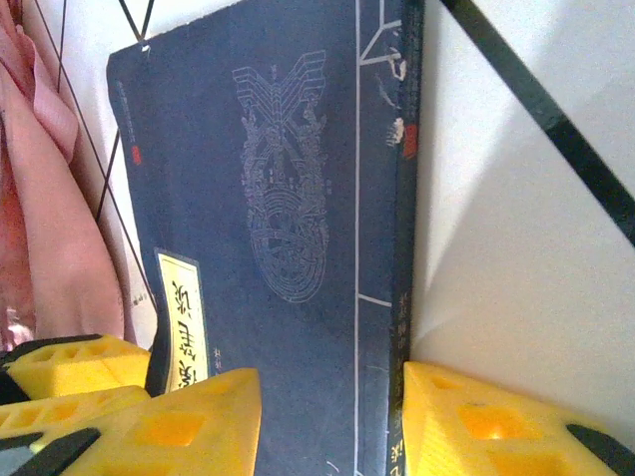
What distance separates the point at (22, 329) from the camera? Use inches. 9.1 in
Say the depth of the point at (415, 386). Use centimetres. 7.7 cm
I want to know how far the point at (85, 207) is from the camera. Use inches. 10.1 in
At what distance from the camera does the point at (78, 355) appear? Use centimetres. 18.2 cm
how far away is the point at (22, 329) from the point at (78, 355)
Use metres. 0.079 m
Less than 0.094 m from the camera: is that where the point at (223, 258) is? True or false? false
